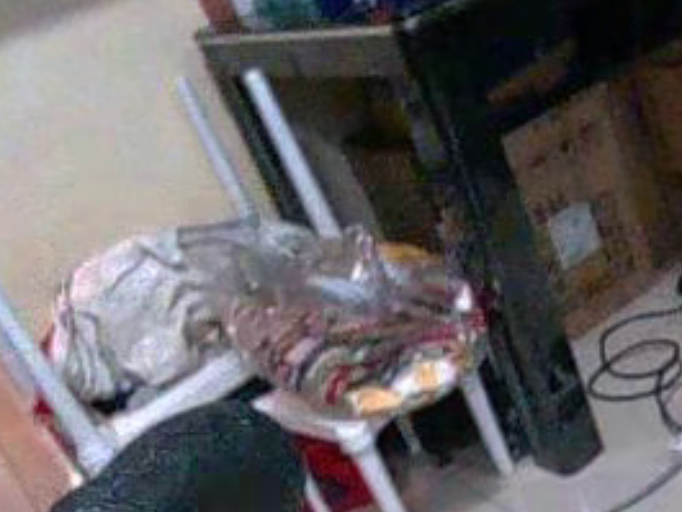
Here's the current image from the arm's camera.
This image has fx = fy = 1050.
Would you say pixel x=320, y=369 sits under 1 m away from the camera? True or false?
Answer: false
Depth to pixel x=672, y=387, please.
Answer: around 1.53 m
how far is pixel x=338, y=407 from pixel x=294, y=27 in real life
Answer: around 0.51 m
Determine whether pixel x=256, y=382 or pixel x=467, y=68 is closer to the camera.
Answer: pixel x=467, y=68
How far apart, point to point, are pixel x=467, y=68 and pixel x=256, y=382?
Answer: around 0.59 m
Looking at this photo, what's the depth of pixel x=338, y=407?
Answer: around 1.34 m
